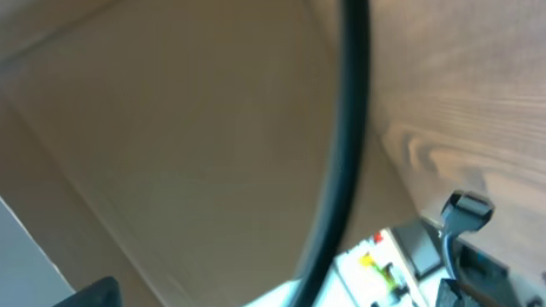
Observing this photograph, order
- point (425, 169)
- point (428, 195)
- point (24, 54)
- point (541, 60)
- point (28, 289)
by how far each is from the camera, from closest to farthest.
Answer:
point (541, 60)
point (425, 169)
point (428, 195)
point (24, 54)
point (28, 289)

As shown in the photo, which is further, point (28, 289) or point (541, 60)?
point (28, 289)

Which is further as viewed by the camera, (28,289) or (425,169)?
(28,289)

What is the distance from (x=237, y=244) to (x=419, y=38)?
1.886ft

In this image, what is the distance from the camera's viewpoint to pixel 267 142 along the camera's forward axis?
79.7 cm

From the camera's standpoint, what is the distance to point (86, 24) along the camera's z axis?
748 mm

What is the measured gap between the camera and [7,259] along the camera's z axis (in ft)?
7.24

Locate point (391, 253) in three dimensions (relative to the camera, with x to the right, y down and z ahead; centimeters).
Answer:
(63.2, 53.3, 200.3)

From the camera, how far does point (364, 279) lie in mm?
2210

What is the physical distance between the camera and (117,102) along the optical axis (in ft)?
2.55

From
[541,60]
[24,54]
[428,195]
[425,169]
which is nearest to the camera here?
[541,60]

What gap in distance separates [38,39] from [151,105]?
24.3cm

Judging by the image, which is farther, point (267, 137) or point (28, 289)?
point (28, 289)

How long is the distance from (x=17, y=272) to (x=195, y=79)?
2.13 metres

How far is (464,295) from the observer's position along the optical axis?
85 millimetres

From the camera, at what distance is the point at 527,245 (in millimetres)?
456

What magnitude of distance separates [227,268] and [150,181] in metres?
0.26

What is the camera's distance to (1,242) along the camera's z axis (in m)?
2.19

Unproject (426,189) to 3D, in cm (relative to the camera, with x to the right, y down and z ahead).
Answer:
(28.8, 6.8, 70.3)

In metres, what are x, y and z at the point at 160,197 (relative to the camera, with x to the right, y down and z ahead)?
(-0.236, 0.092, 0.814)

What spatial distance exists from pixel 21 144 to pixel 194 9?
17.41 inches

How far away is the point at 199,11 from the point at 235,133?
0.25m

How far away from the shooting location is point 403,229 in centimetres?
234.7
